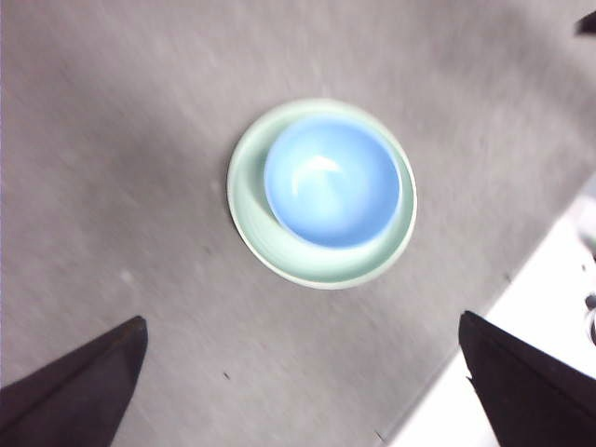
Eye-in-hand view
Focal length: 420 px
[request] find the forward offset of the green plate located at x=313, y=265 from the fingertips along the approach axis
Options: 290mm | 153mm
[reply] 290mm
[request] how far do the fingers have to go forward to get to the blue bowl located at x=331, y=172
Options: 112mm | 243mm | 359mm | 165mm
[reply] 359mm
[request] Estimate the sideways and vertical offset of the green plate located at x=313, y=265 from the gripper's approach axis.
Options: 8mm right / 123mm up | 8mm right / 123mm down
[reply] 8mm right / 123mm down
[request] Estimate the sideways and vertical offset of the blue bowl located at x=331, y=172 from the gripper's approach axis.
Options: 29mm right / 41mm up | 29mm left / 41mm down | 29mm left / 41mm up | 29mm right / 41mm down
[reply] 29mm right / 41mm down
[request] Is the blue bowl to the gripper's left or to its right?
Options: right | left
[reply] right
